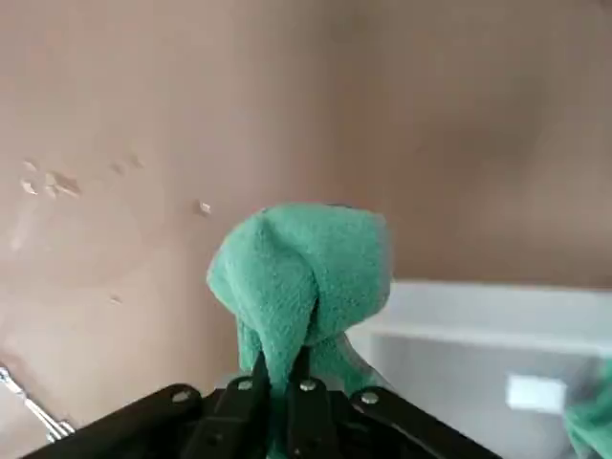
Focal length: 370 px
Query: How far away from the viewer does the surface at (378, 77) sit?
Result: 29.6 cm
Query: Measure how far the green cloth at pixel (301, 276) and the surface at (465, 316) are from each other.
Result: 21.2 cm
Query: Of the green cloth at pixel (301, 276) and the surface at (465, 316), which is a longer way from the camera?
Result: the surface at (465, 316)
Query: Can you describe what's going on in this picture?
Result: A black gripper is holding a bunched-up green cloth above a pinkish-tan surface with a few chipped or worn spots. To the right is a pale, white-edged container or tray with more green fabric at its edge. A shiny metal object is partly visible at the lower left.
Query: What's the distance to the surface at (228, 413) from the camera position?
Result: 9.3 cm
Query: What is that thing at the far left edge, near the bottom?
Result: It's a shiny, slender metal object, only partly in view, and I can't tell exactly what it is.
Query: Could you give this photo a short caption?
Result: Gripper holding a green cloth
